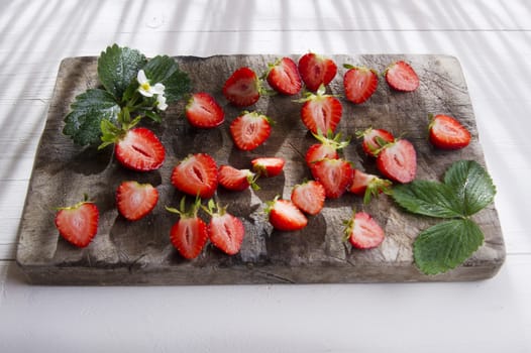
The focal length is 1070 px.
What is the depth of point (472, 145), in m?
0.809
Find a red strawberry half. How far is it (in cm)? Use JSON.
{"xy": [188, 231], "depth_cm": 73.8}
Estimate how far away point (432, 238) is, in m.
0.749
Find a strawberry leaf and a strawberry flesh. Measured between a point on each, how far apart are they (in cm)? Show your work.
Strawberry leaf: pixel (428, 199), depth ~ 76.9 cm
Strawberry flesh: pixel (139, 150), depth ~ 78.3 cm
Offset across the image ~ 21.3 cm
Depth offset = 78.3 - 76.9 = 1.4 cm
Straight-line distance = sqrt(offset across the image**2 + depth offset**2) = sqrt(21.3**2 + 1.4**2) = 21.3 cm
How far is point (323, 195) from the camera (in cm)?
76.0
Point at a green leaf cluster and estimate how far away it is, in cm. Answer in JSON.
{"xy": [122, 95], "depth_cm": 81.8}
